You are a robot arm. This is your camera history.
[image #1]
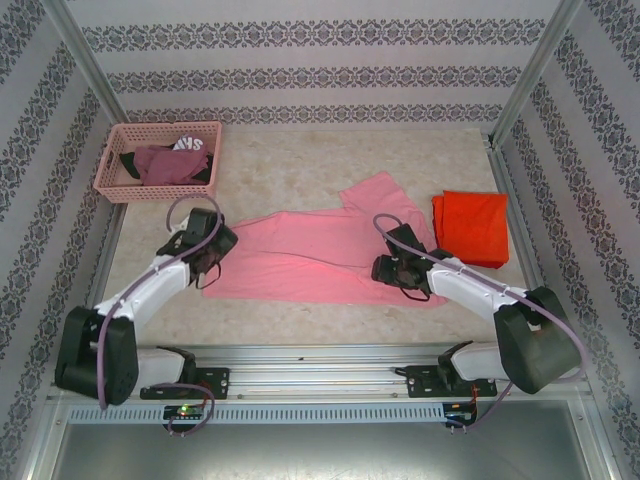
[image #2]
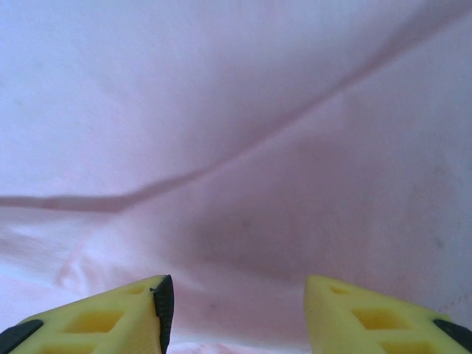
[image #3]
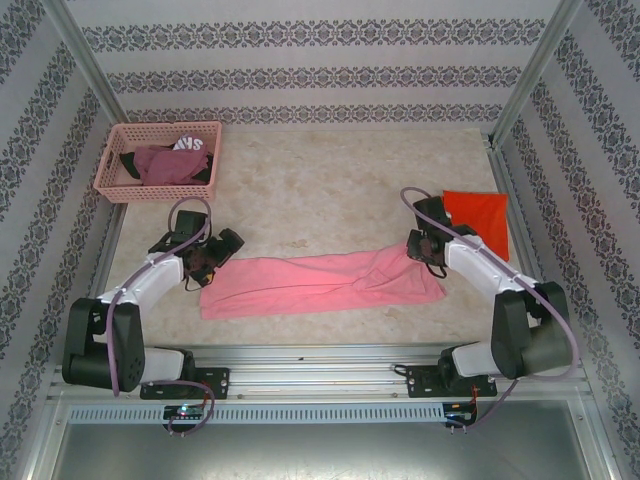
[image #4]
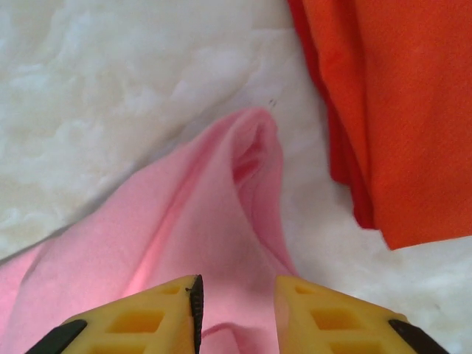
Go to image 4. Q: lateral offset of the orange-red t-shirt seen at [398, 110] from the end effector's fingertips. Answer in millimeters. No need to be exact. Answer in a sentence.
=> The side-to-side move that centers the gripper on the orange-red t-shirt seen at [398, 110] is 60 mm right.
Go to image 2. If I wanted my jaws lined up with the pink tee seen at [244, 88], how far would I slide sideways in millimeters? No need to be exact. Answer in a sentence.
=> The TCP must translate sideways to align with the pink tee seen at [244, 88], by 3 mm right.
